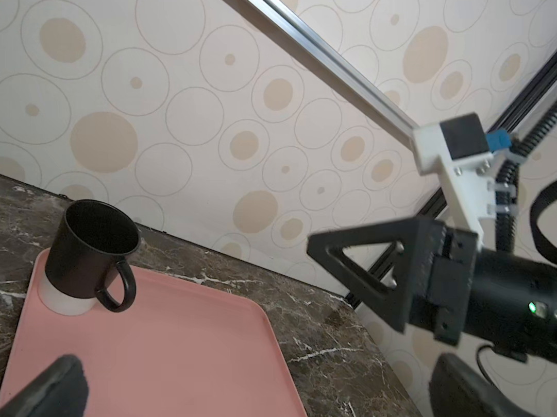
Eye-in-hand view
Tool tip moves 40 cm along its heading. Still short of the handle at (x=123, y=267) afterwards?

No.

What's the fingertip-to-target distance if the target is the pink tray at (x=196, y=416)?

372 mm, roughly.

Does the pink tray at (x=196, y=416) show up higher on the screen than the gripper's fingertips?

No.

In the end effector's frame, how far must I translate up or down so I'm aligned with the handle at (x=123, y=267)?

Move the gripper 166 mm down.

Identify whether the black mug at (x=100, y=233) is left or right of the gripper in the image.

Left.

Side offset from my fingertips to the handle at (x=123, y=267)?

It comes to 144 mm left.

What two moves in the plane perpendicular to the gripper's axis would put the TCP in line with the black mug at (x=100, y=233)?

You'd move 194 mm left and 165 mm down.

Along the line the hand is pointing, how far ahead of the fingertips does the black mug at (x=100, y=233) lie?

Approximately 294 mm.

